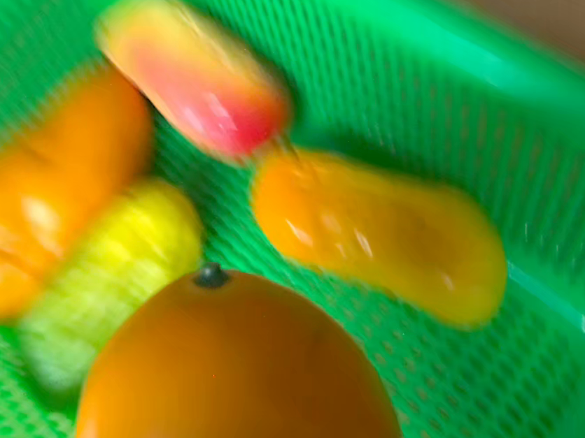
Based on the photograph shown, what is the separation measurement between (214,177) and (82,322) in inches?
4.14

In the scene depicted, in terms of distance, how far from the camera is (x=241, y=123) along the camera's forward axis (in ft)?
0.78

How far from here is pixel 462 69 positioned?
0.18 metres

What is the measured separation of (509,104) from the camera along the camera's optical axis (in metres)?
0.18

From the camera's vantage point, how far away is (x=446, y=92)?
19.6 cm

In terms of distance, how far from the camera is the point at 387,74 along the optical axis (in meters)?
0.21

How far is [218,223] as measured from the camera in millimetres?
265

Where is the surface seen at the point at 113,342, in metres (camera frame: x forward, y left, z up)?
(0.084, 0.033, -0.021)

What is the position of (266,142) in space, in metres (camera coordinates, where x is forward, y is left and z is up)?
(0.246, 0.014, 0.038)

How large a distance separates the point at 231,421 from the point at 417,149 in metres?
0.18

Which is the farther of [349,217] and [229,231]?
[229,231]

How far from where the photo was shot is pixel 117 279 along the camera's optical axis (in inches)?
8.45

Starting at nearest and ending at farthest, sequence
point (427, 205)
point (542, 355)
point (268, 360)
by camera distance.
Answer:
point (268, 360)
point (427, 205)
point (542, 355)

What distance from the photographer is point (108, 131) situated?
241 mm

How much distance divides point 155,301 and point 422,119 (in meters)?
0.16

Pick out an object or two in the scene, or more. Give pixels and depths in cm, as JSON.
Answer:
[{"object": "orange mango", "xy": [241, 432], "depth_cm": 7.1}]

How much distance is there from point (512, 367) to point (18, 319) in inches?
9.44

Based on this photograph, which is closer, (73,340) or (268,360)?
(268,360)
